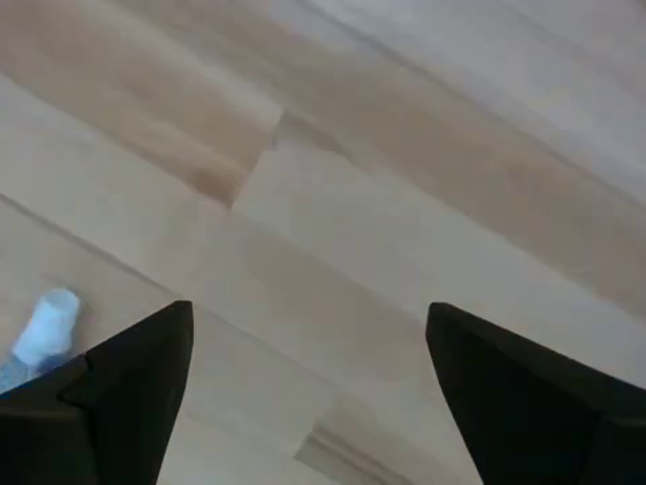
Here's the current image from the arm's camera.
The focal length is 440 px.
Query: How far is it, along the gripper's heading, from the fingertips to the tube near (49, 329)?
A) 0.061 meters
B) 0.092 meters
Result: A
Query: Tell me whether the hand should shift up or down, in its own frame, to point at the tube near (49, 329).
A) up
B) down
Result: B
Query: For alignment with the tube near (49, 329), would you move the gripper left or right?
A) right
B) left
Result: B
